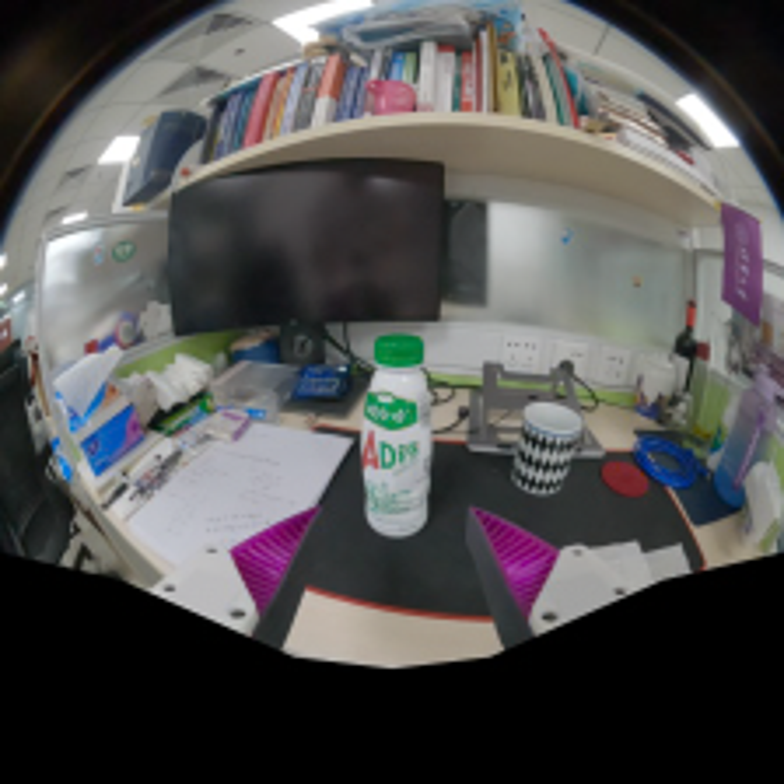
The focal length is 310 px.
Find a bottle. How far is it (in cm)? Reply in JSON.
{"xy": [397, 439], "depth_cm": 24.1}
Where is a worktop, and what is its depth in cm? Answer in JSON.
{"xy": [355, 621], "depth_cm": 19.6}
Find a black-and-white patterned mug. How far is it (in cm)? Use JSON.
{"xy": [547, 446], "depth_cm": 31.5}
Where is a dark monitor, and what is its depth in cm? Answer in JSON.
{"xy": [309, 253], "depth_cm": 50.2}
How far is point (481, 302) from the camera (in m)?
0.61
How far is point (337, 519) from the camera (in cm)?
31.5
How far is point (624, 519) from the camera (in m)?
0.27
